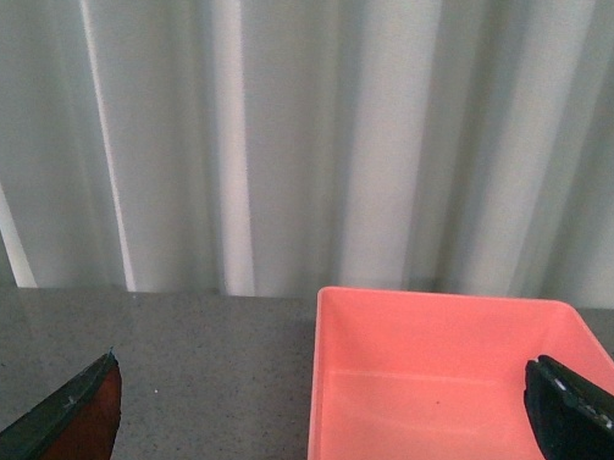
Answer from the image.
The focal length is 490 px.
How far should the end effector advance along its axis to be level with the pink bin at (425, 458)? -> 21.2 cm ahead.
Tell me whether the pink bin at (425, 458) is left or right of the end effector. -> It's right for the pink bin at (425, 458).
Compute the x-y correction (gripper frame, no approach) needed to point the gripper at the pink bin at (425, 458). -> Shift 12.7 cm right and 30.4 cm down.
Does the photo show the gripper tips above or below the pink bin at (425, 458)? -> In the photo, the gripper tips are above the pink bin at (425, 458).
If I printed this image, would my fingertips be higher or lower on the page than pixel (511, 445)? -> The fingertips are higher in the image.
